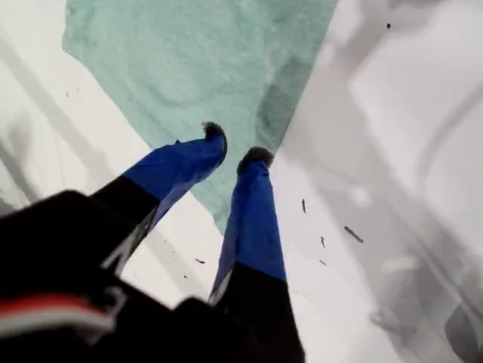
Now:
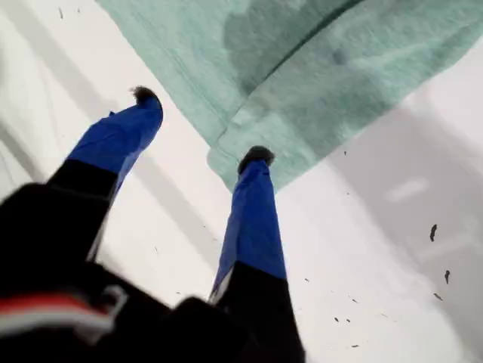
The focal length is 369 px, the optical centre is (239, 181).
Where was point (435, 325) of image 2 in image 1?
[330, 292]
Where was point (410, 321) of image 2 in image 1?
[314, 293]
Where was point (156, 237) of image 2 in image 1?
[134, 260]
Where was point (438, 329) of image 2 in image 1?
[333, 296]
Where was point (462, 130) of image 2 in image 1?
[302, 126]
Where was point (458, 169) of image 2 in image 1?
[308, 154]
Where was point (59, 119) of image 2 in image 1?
[69, 170]
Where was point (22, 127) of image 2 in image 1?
[43, 182]
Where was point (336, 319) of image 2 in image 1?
hidden
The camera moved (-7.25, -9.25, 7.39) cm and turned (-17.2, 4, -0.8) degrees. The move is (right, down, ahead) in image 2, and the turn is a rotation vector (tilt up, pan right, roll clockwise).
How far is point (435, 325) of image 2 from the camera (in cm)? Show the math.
In image 1: (330, 292)
Lens distortion: small
With the camera's turn undone = (330, 292) rotated by (17.2, -4, 0.8) degrees = (299, 178)
Disparity in y = 178 - 325 = -147 px
Pixels from centre = 178 - 181 = -3 px
Depth = (focal length * move down - pixels from centre * move ahead) / disparity = (369 * (-9.25) - (-3) * 7.39) / (-147) = (-3413.25 - (-22.17)) / (-147) = -3391.08 / (-147) = 23.1 cm
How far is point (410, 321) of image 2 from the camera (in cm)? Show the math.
In image 1: (314, 293)
Lens distortion: small
With the camera's turn undone = (314, 293) rotated by (17.2, -4, 0.8) degrees = (284, 179)
Disparity in y = 179 - 321 = -142 px
Pixels from centre = 179 - 181 = -2 px
Depth = (focal length * move down - pixels from centre * move ahead) / disparity = (369 * (-9.25) - (-2) * 7.39) / (-142) = (-3413.25 - (-14.78)) / (-142) = -3398.47 / (-142) = 23.9 cm
